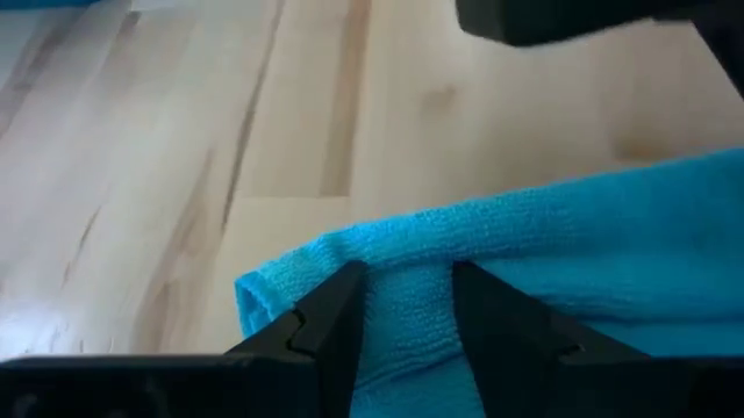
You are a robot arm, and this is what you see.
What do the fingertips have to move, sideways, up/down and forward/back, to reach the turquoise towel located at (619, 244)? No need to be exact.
The displacement from the fingertips to the turquoise towel located at (619, 244) in the end-effector frame is 57 mm to the right, 12 mm up and 2 mm back.
